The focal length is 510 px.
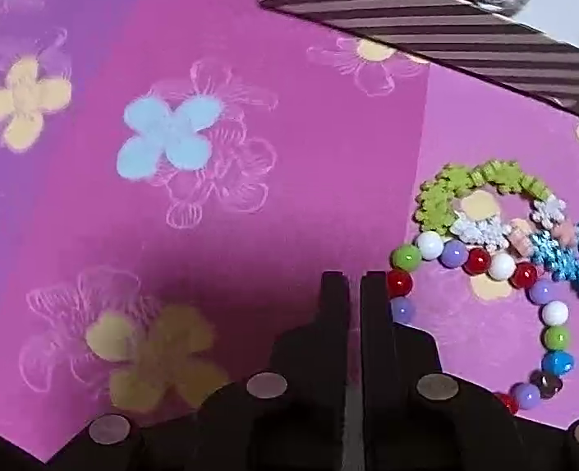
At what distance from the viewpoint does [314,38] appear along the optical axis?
0.197 meters

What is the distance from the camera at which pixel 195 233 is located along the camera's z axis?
0.165m

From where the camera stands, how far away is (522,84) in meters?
0.190

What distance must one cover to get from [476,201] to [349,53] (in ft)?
0.261

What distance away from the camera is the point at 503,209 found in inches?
6.96

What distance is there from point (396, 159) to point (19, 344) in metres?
0.148

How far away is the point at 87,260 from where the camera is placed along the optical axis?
6.21 inches

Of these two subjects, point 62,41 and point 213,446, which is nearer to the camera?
point 213,446

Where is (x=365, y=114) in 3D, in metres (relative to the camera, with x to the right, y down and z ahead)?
(0.029, -0.046, 0.187)

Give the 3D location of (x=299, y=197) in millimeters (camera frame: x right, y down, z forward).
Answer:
(3, -13, 173)

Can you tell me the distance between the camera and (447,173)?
0.178 metres

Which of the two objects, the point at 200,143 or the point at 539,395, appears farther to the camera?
the point at 200,143

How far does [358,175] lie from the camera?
178mm

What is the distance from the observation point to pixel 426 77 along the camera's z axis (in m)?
0.196

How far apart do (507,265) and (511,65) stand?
83mm

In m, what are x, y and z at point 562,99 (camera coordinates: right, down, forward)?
(0.117, -0.057, 0.190)

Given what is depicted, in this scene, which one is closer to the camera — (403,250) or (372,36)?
(403,250)

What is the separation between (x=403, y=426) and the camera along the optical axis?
0.252ft

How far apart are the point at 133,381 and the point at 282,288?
5.6 centimetres

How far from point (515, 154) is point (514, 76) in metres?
0.034

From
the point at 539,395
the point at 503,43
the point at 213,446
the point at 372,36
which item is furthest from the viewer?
the point at 372,36

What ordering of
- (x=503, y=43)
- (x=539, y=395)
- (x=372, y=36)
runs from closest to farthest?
(x=539, y=395), (x=503, y=43), (x=372, y=36)

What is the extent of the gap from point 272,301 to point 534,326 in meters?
0.092
